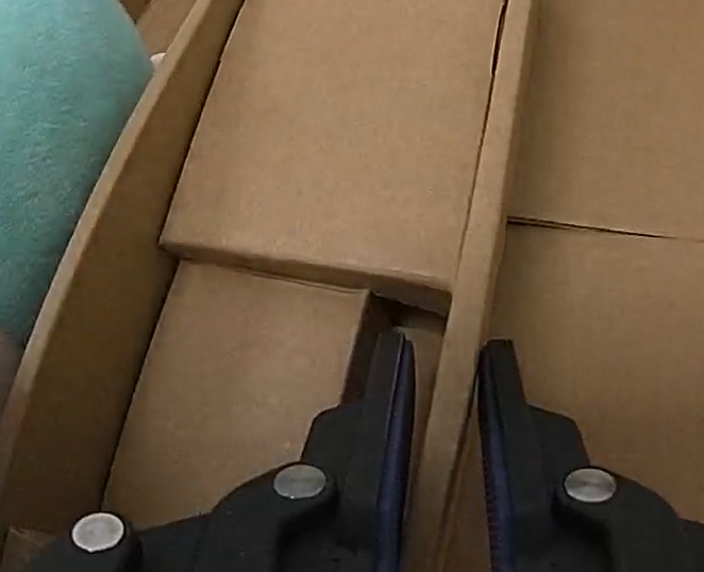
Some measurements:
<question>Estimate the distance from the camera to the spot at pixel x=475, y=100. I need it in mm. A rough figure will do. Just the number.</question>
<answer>139</answer>
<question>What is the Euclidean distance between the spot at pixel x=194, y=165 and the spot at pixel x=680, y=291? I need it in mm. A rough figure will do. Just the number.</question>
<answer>122</answer>
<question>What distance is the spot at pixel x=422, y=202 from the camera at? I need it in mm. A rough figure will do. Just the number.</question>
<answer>135</answer>
